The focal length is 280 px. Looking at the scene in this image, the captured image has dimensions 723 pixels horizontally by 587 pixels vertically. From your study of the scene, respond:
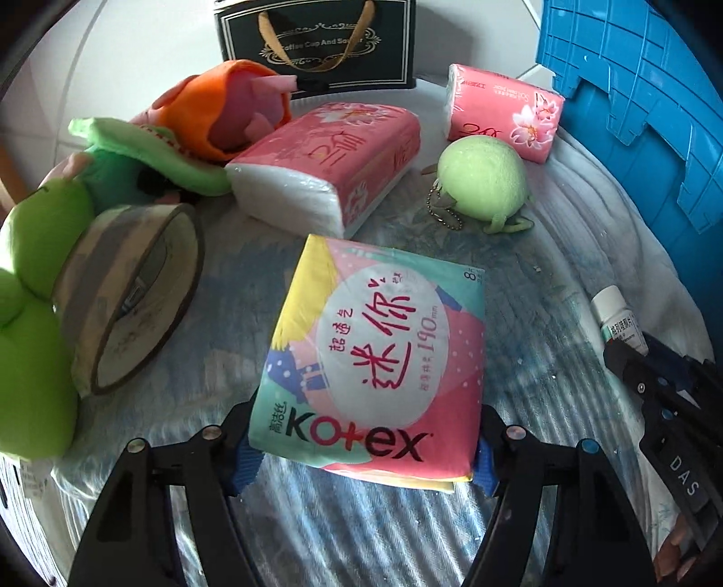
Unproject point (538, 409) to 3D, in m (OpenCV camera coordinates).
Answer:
(0.090, 0.053, 0.112)

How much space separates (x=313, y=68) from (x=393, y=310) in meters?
0.396

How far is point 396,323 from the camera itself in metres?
0.088

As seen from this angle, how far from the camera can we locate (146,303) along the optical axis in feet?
0.481

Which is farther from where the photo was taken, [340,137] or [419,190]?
[419,190]

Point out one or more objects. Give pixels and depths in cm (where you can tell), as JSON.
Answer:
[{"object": "smaller pink tissue pack", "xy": [502, 110], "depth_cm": 18.7}, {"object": "bright green plush", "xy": [32, 325]}, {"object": "large pink tissue pack", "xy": [334, 166], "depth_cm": 12.8}, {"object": "round green plush toy", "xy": [483, 179], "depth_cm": 14.3}, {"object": "black gift bag", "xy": [316, 40]}]

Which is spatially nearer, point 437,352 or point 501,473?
point 501,473

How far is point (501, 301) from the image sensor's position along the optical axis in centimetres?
14.4

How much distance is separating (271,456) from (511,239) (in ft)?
0.631

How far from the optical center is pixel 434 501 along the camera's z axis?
9.5 cm

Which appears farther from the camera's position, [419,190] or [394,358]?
[419,190]

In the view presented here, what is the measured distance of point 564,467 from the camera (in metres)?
0.056

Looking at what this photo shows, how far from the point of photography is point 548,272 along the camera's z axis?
6.04 inches

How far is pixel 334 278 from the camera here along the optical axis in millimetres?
96

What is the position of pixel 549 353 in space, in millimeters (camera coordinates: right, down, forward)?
(105, 27, 126)

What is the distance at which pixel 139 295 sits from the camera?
0.147 metres

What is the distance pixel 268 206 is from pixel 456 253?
119 millimetres

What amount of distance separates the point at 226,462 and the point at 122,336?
135 millimetres
